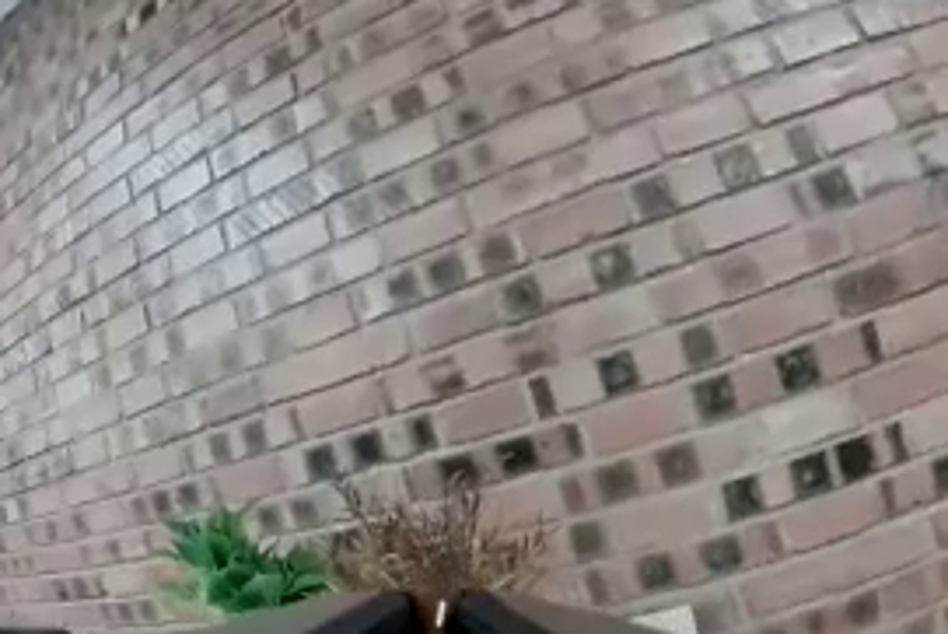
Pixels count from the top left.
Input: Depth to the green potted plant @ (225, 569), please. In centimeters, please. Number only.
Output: 50.8
